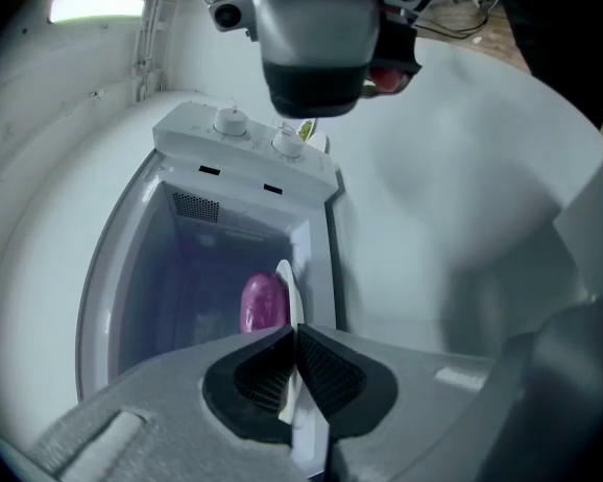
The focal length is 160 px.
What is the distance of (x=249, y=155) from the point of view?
172mm

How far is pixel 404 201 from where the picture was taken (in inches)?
5.53

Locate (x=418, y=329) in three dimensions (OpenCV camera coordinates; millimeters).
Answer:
(99, 73, 104)

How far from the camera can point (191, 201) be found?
16.1 cm

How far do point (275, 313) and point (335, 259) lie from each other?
0.401 feet

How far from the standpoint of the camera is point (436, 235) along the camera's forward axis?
10.9cm

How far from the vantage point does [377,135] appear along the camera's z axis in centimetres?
18.1

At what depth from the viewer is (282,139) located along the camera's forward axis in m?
0.180

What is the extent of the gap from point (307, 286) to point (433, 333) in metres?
0.132

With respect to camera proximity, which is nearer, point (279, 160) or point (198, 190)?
point (198, 190)

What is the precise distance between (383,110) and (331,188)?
0.139 m

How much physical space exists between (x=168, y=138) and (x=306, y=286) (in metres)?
0.236

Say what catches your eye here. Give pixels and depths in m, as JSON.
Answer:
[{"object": "eggplant", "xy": [262, 303], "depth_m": 0.132}]

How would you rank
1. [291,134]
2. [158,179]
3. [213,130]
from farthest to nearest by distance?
[291,134], [213,130], [158,179]

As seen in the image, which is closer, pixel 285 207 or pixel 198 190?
pixel 198 190

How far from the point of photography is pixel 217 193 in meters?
0.161

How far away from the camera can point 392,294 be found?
0.442ft

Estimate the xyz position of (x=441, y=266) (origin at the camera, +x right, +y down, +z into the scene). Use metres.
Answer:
(0.111, 0.019, 0.100)
